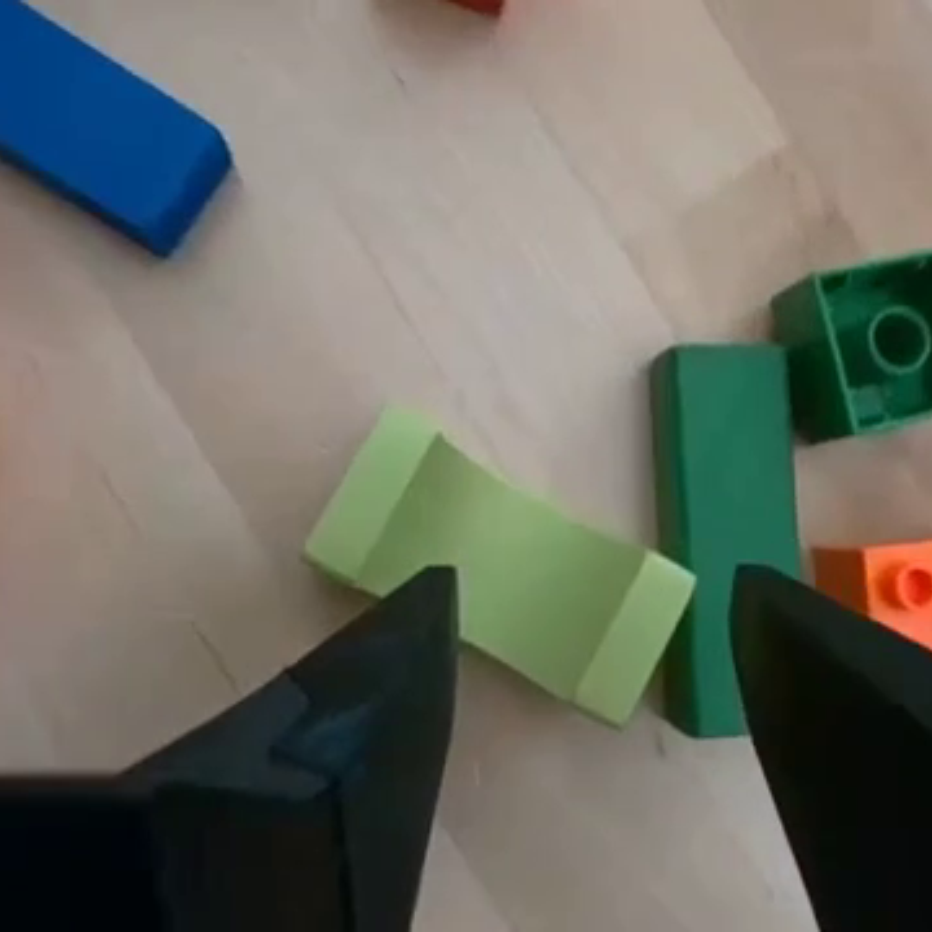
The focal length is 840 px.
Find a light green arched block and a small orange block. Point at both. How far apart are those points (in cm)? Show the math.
Light green arched block: pixel (503, 570), depth ≈ 15.8 cm
Small orange block: pixel (928, 609), depth ≈ 15.6 cm
Offset in the image plane ≈ 8.0 cm
Depth offset = 15.8 - 15.6 = 0.2 cm
Distance = √(offset in the image plane² + depth offset²) = √(8.0² + 0.2²) = 8.0 cm
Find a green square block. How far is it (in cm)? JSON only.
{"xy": [886, 343], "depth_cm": 16.7}
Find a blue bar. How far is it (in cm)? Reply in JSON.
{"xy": [6, 104], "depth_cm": 14.8}
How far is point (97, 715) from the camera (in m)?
0.15
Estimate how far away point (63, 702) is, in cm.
15.3
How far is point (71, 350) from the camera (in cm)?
15.9
